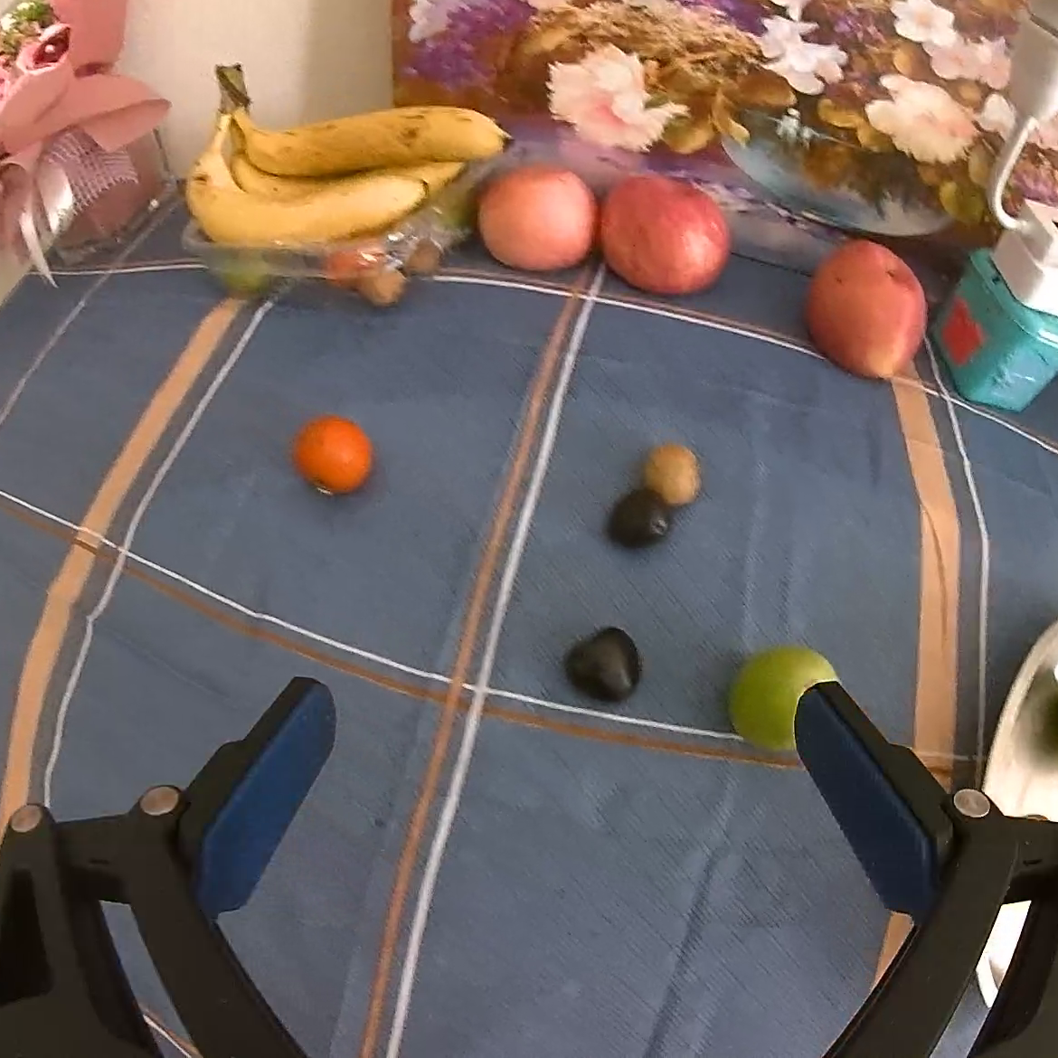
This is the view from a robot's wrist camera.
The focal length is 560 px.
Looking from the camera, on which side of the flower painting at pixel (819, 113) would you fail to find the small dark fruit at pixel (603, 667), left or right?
right
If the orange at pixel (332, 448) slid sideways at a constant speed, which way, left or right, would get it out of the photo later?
right
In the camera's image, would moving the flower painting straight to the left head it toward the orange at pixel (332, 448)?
yes
